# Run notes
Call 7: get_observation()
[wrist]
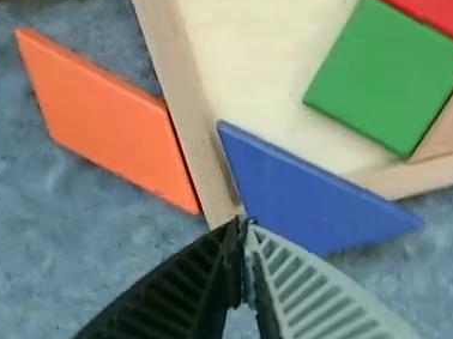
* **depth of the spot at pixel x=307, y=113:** 16 cm
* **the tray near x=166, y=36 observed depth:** 15 cm
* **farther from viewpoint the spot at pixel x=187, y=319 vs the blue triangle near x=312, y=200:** the blue triangle near x=312, y=200
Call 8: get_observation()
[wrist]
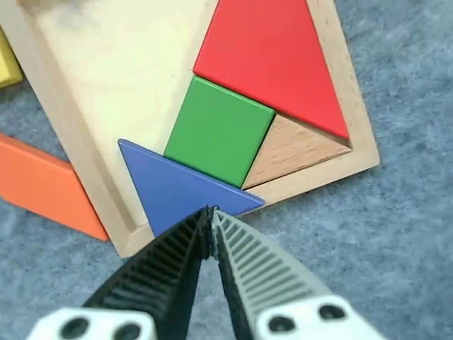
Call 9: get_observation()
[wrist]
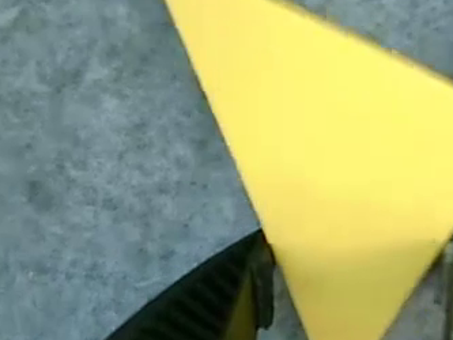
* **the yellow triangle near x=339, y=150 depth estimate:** 11 cm
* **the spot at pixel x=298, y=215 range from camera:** 11 cm
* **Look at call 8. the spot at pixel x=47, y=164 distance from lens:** 14 cm
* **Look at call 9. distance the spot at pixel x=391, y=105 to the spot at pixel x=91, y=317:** 8 cm
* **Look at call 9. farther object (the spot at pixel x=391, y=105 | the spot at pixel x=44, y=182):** the spot at pixel x=44, y=182
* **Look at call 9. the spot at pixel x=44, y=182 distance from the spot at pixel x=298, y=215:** 5 cm
